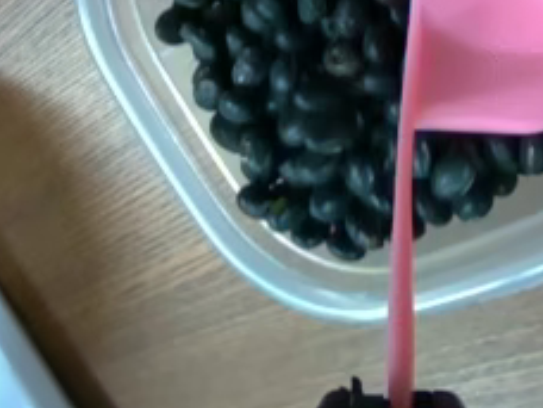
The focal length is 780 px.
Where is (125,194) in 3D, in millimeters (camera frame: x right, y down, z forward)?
(-52, -4, 298)

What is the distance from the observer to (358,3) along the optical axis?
0.505 ft

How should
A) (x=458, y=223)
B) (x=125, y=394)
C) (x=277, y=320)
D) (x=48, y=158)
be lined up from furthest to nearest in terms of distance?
(x=125, y=394) → (x=48, y=158) → (x=277, y=320) → (x=458, y=223)

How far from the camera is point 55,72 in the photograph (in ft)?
0.959

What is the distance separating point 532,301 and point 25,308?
22.5cm

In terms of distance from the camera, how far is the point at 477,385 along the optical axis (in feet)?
0.808

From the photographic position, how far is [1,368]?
0.341m

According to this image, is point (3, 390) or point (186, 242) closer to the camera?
point (186, 242)

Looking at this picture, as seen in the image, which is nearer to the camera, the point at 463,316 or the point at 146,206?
the point at 463,316

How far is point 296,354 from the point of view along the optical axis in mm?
283

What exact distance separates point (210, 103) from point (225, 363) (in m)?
0.152

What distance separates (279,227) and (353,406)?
92mm

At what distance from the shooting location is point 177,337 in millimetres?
313

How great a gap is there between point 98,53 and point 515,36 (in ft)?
0.310

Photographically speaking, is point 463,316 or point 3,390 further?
point 3,390

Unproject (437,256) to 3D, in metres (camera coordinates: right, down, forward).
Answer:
(0.035, 0.011, 0.160)

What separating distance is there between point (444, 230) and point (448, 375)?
0.341ft

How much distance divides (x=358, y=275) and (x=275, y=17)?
0.058m

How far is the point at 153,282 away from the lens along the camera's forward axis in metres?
0.308

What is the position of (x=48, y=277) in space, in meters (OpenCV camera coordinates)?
(-0.089, 0.030, 0.340)

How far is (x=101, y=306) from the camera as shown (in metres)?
0.329

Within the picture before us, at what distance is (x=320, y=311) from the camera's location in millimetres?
172

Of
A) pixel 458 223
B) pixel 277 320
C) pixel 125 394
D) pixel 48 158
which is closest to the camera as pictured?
pixel 458 223
